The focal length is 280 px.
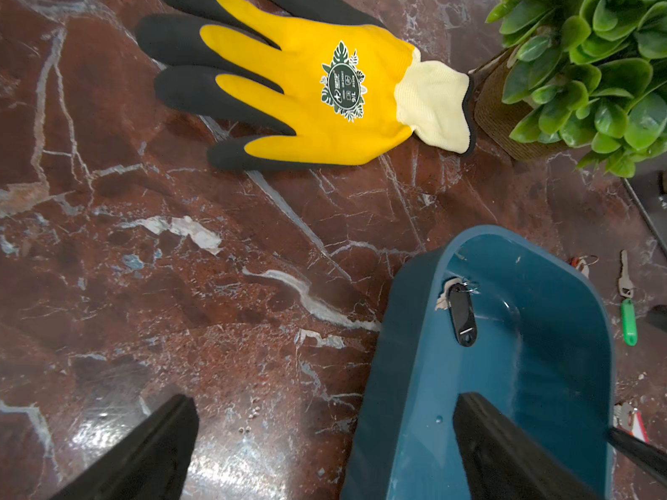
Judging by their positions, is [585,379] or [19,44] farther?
[585,379]

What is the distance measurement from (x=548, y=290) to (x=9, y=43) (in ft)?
1.238

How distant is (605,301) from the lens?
32.3cm

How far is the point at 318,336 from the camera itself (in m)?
0.195

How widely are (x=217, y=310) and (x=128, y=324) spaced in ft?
0.154

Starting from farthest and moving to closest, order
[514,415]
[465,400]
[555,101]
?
[514,415] > [555,101] > [465,400]

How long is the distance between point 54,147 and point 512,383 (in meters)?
0.361

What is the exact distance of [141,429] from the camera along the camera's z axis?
2.92 inches

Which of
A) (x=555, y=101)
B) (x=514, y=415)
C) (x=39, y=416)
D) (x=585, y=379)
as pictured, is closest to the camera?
(x=39, y=416)

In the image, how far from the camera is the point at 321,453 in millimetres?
186

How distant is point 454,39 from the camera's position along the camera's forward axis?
0.926 ft

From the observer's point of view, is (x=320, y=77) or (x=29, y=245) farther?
(x=320, y=77)

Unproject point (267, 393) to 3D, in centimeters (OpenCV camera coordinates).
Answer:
(-4.2, 8.4, 17.8)

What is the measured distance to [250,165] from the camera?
17.7cm

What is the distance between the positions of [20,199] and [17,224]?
1.2 centimetres

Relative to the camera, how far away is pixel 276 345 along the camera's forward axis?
0.183 m

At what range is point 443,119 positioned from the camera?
24.1 centimetres

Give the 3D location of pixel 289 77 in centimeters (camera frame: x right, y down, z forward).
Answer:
(-2.9, -10.5, 18.2)

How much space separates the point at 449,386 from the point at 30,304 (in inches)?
10.66

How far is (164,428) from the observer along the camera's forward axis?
77 mm

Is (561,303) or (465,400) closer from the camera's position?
(465,400)

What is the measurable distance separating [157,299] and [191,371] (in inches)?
1.73

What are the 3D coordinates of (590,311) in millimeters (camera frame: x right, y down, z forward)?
(195, 43, 222)
